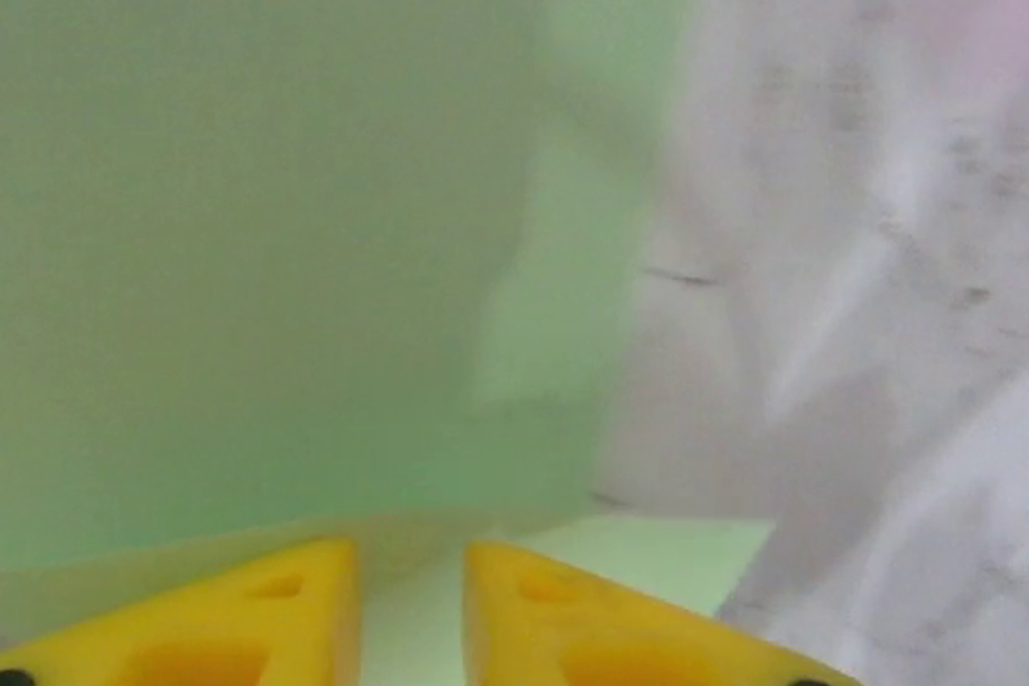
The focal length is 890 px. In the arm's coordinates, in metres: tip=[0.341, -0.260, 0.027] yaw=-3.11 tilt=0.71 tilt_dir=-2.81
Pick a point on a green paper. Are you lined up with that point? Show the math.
Green paper: pixel (229, 100)
Going straight down, the gripper lands at: (328, 523)
Error right in the picture ≈ -0.010 m
Error up in the picture ≈ 0.050 m
Picture right, in the arm's axes = (cos(yaw), sin(yaw)) = (cos(-3.11), sin(-3.11)) = (-1.000, -0.032)
Picture up, in the arm's axes = (-sin(yaw), cos(yaw)) = (0.032, -1.000)
Move = error right × picture right + error up × picture up = -0.010 × (-1.000, -0.032) + 0.050 × (0.032, -1.000) = (0.012, -0.050) m
Goal = tip + move = (0.341, -0.260) + (0.012, -0.050) = (0.353, -0.310) m
Distance to move = √(0.012² + (-0.050)²) = 0.051 m
Lined up (within 0.02 m)? 0.051 ≥ 0.02, so no
